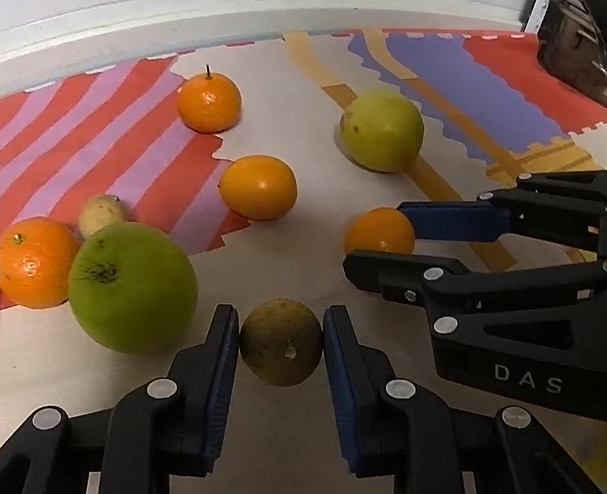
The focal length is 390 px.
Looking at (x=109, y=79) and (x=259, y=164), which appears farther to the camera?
(x=109, y=79)

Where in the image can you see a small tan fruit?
[102,216]

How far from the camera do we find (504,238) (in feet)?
0.713

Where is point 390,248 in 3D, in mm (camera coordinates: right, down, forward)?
(39, 1, 172)

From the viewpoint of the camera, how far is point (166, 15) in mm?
257

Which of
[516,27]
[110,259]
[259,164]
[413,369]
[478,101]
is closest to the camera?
[110,259]

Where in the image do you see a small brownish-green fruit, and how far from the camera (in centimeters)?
(280,351), 11.5 centimeters

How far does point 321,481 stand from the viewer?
12.6 cm

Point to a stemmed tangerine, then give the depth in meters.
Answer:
(210,102), 0.217 meters

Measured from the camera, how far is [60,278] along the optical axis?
0.449 feet

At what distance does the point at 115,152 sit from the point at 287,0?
210 mm

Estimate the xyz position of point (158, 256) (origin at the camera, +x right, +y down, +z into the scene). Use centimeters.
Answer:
(-5.0, 0.4, 12.7)

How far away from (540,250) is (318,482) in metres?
0.191

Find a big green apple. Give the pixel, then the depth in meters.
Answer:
(132, 288), 0.118 meters

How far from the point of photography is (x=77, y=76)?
244mm

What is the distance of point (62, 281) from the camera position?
138 millimetres

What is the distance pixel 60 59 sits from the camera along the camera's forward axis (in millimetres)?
231

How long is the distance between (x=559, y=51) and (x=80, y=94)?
0.577 meters

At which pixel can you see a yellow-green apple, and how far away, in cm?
[381,130], 20.5 cm

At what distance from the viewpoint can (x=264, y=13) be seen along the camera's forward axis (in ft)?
0.950

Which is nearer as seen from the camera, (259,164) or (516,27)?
(259,164)

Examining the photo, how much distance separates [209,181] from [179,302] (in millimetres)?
99
